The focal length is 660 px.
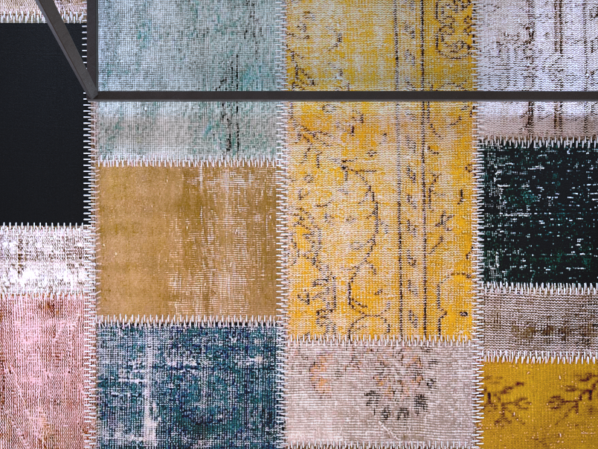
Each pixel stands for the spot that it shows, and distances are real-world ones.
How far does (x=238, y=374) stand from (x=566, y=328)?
51cm

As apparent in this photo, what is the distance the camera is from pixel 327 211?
3.35 ft

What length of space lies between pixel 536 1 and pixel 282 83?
0.41 m

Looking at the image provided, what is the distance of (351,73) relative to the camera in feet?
3.36

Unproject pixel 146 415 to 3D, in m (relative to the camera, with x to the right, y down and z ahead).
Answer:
(-0.24, 0.29, 1.01)

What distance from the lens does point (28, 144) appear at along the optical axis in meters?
1.01

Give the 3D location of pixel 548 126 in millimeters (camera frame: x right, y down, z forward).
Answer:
(385, -151, 1032)

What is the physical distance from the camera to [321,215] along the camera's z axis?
1020 millimetres

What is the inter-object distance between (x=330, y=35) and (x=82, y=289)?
0.55m

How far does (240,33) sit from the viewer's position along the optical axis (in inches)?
40.1

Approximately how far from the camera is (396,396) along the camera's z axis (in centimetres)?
102

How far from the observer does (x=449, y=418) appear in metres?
1.02

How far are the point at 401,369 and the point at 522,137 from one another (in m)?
0.40

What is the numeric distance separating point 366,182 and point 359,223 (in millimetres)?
64

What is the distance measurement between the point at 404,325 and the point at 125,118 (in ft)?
1.76

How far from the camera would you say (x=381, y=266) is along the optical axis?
102 centimetres

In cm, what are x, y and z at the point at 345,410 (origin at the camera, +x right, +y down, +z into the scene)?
(7, 29, 102)

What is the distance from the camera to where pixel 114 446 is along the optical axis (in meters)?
1.01
